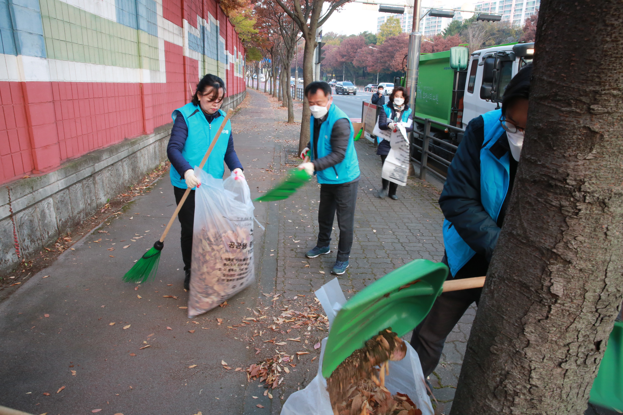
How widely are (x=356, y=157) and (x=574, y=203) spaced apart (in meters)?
2.98

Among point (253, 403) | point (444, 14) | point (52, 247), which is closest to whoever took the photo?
point (253, 403)

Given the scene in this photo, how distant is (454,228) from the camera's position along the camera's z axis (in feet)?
7.06

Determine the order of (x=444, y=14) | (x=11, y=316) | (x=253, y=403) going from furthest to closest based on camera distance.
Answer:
(x=444, y=14)
(x=11, y=316)
(x=253, y=403)

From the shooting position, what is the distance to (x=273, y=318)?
3.50 metres

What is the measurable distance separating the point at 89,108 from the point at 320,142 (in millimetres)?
3631

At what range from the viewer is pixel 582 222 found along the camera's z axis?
1.16 metres

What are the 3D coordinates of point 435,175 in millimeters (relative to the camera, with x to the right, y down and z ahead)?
(2744, -712, 9258)

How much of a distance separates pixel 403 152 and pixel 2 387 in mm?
5783

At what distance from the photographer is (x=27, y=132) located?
4.32 m

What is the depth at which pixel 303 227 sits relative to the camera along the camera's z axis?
5.82 metres

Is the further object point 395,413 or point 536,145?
point 395,413

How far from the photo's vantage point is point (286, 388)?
2713mm

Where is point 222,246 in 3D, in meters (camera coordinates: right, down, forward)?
(-0.72, 0.31, 3.35)

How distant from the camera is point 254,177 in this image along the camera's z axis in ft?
27.8

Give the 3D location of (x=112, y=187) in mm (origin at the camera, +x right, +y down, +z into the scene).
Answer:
(-3010, -308, 6336)

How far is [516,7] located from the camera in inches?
2464

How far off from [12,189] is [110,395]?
243cm

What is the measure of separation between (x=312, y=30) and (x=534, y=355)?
32.6 feet

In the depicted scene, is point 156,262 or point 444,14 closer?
point 156,262

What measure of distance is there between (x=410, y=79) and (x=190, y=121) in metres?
7.47

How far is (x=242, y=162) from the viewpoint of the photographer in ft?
32.4

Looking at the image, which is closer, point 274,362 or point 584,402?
point 584,402
